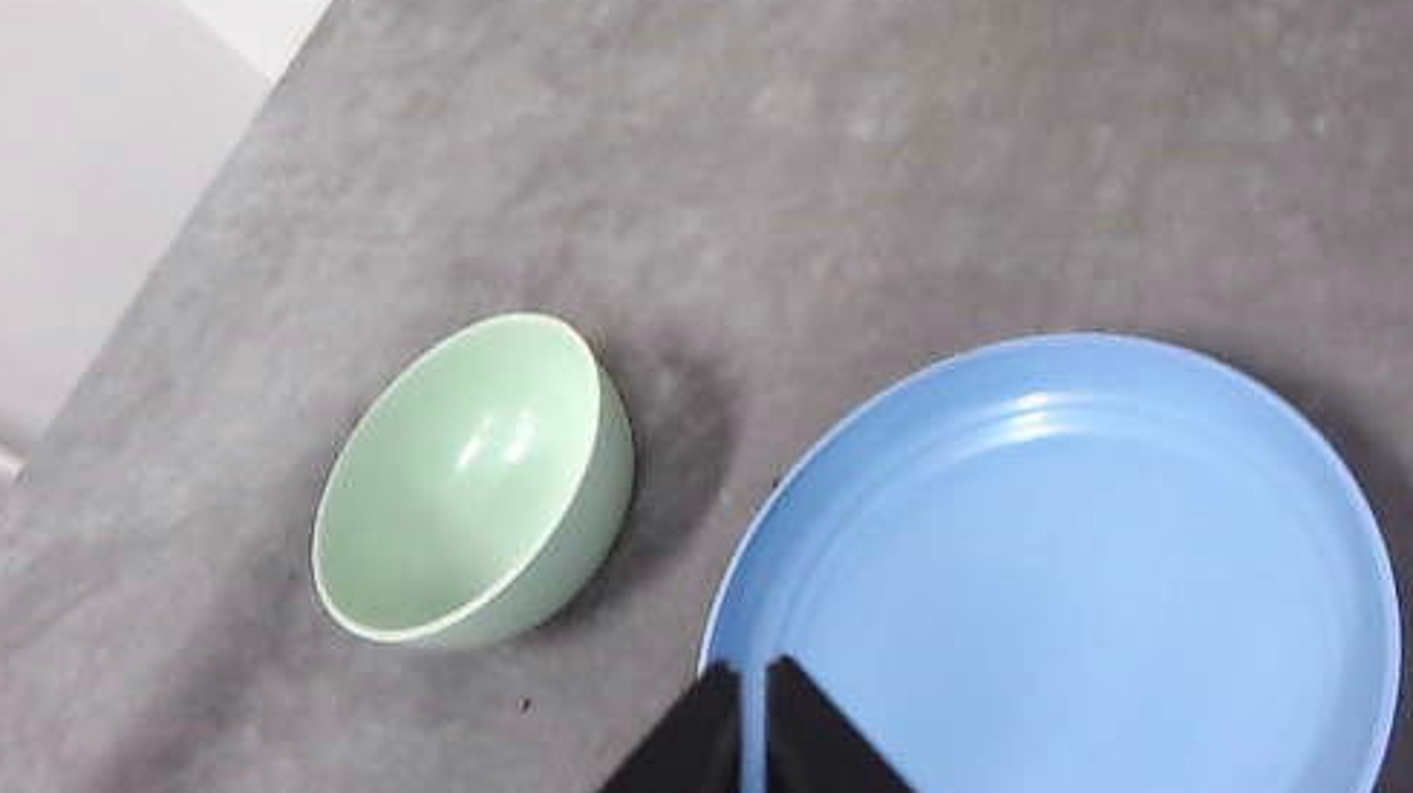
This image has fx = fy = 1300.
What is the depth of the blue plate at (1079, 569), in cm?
36.3
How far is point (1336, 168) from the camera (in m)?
0.409
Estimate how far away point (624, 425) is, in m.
0.491
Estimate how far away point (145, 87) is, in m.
1.317
